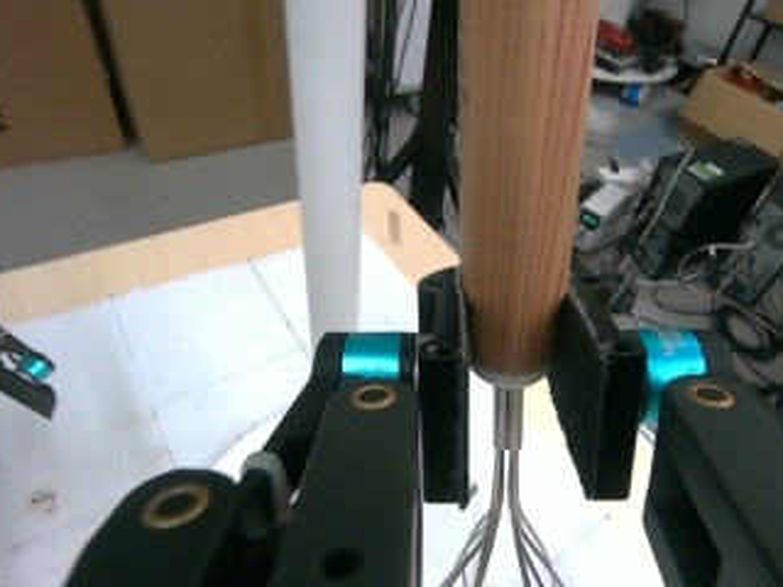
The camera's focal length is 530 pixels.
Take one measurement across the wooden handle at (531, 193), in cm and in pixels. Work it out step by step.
Real size ≈ 1.9 cm
Opposite edges: (461, 193), (576, 193)
Apparent size = 576 - 461 = 115 px
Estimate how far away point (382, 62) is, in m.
1.215
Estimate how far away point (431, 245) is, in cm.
63.0
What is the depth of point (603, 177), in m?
1.971
